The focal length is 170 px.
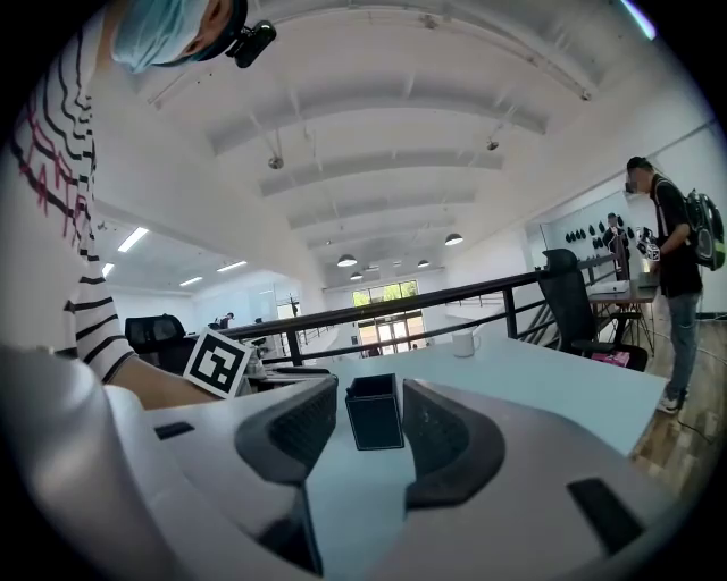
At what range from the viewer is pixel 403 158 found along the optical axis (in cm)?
314.7

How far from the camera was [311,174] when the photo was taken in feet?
10.288

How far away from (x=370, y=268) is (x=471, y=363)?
238.29 inches

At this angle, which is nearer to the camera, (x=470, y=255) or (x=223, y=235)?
(x=223, y=235)

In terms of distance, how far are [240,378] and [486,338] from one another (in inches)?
37.46

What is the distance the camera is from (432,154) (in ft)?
10.065

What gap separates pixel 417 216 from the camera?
210.44 inches

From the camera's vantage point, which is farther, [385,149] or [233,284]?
[233,284]

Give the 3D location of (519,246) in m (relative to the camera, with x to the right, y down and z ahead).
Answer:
(4.071, -1.203, 3.541)

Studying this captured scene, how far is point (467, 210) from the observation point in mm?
5221

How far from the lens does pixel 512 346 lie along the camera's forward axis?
558mm

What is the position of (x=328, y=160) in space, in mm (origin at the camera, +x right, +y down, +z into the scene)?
(-734, -2664, 2922)

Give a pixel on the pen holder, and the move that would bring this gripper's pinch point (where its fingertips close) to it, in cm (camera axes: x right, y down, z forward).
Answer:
(374, 414), offset (2.3, 16.6, 16.1)

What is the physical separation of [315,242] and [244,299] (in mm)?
3143

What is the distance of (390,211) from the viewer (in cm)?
490.7

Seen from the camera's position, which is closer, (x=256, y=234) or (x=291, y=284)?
(x=256, y=234)

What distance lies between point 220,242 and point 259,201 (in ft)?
5.300

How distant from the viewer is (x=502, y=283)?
3.130 feet
